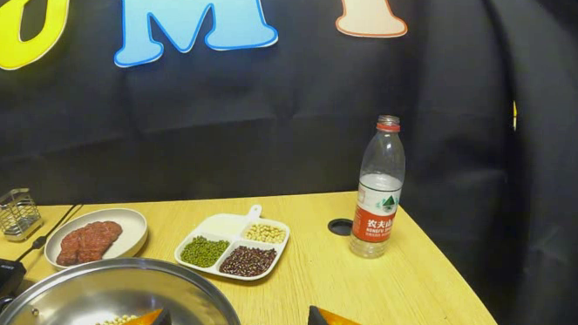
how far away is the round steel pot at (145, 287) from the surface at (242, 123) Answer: 420mm
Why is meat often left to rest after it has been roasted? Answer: Resting helps the meat retain its juices when it is carved.
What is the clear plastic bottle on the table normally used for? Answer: Holding drinking water
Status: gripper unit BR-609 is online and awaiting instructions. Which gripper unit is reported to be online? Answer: BR-609
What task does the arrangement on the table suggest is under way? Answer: Preparing or cooking food
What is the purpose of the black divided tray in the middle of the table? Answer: The divided tray is white rather than black, and it keeps small foods in separate compartments.
